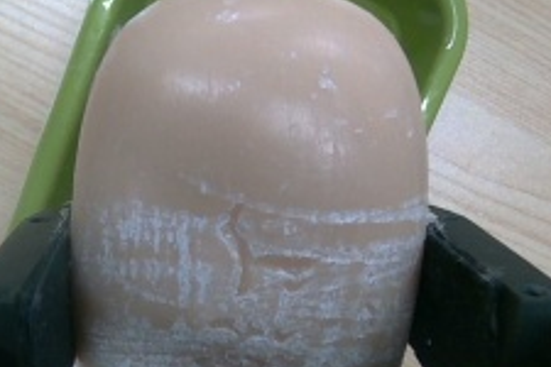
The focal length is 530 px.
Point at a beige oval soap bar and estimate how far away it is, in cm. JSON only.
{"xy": [251, 214], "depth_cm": 6.8}
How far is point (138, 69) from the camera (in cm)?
7.0
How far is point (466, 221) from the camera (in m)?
0.091
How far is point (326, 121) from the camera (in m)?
0.068
